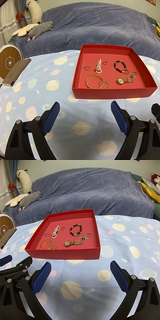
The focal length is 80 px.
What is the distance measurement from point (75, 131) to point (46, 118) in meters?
0.11

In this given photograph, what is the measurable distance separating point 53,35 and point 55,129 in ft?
3.00

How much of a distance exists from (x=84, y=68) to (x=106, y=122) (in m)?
0.20

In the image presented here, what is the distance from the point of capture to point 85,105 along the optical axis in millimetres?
187

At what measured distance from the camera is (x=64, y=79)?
0.26 m

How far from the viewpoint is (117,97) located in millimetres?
181

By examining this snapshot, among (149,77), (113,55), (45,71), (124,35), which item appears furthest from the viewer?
(124,35)

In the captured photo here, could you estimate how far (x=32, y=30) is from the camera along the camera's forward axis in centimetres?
76.8

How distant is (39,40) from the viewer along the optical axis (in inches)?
30.58

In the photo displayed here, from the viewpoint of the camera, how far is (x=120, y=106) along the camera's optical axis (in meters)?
0.17

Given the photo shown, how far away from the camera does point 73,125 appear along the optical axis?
0.15m

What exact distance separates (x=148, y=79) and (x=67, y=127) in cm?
28.1

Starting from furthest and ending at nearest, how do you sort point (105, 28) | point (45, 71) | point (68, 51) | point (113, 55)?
point (105, 28)
point (68, 51)
point (113, 55)
point (45, 71)

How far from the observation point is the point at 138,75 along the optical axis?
228mm

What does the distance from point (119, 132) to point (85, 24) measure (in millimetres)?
1168

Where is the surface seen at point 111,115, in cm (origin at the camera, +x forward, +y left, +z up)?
(16.0, -7.6, -8.5)

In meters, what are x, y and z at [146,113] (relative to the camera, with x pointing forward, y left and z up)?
(0.137, -0.186, -0.093)

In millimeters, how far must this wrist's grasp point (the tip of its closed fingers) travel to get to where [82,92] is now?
48

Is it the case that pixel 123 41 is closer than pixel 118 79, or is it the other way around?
pixel 118 79

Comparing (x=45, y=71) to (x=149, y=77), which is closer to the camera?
(x=149, y=77)

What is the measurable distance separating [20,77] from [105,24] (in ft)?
3.73

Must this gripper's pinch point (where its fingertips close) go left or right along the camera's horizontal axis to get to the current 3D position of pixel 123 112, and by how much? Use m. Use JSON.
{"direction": "right", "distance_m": 0.040}

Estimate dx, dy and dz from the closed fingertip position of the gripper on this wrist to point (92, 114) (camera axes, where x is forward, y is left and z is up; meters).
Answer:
(0.040, -0.020, -0.043)

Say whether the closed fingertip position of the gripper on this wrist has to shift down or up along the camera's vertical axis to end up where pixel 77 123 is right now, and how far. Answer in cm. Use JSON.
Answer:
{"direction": "down", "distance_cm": 6.2}

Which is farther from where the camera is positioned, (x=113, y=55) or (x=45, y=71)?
(x=113, y=55)

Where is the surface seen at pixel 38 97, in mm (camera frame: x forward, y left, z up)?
(215, 136, -56)

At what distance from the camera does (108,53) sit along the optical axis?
0.33 metres
